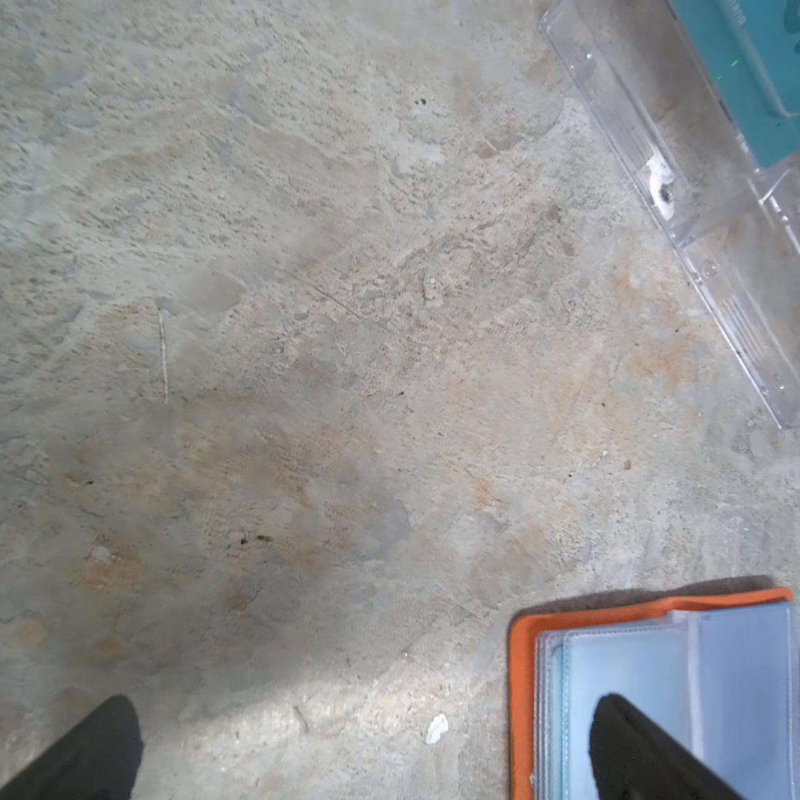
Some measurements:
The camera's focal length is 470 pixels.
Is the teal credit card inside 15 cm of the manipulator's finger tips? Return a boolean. False
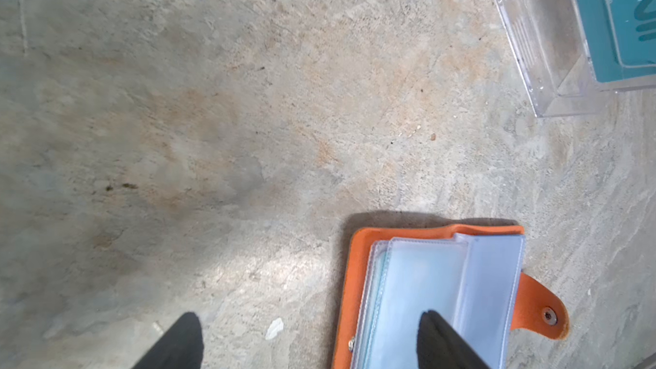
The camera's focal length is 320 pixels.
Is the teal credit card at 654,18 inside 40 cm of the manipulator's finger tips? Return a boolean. True
